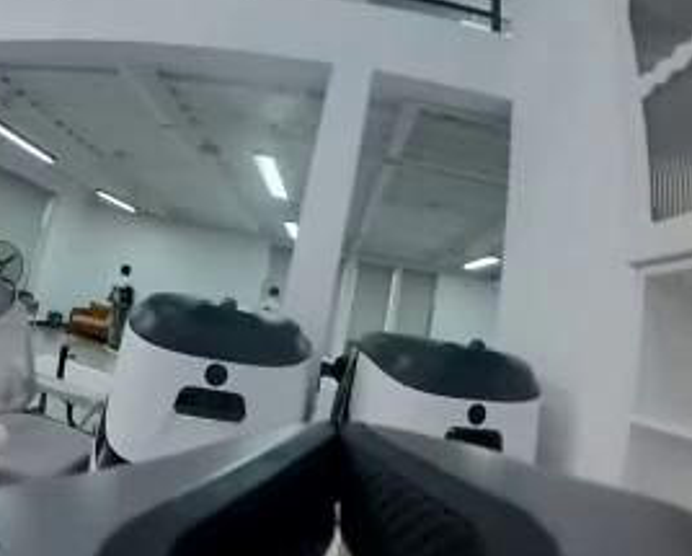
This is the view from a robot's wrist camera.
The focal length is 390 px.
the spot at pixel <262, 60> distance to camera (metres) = 1.864
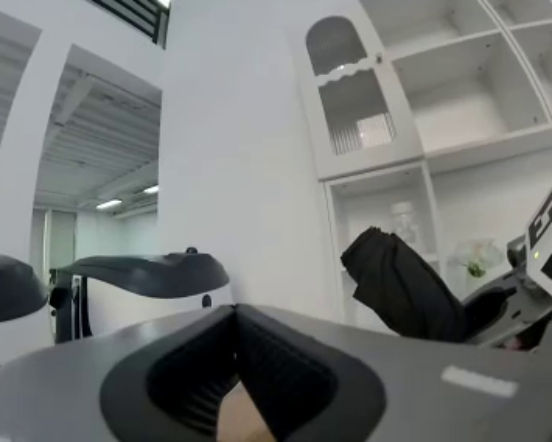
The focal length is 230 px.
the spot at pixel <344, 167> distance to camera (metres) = 0.651
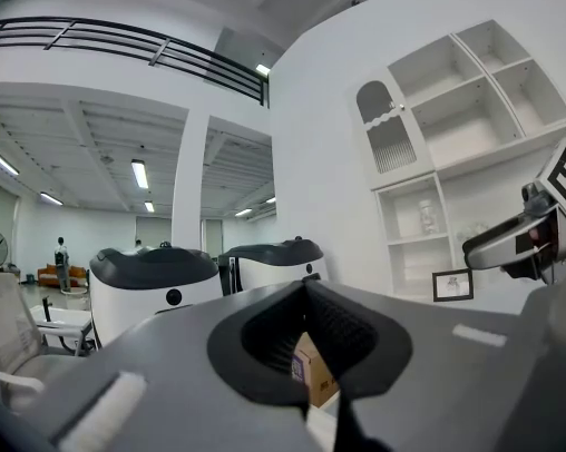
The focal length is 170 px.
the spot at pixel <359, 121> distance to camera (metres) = 0.715
